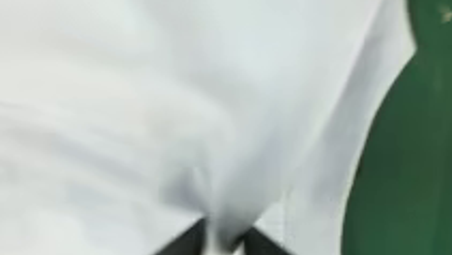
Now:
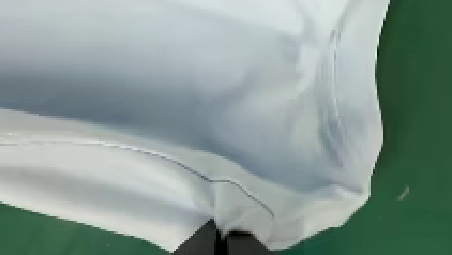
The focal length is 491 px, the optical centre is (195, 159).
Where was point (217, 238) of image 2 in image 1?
on the gripper
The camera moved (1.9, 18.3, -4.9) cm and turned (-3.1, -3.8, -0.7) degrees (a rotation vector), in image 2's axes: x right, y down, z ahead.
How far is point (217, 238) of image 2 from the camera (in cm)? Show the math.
Same point in image 1: it moves with the camera, so can't triangulate
Depth by eye ≈ 15.0 cm
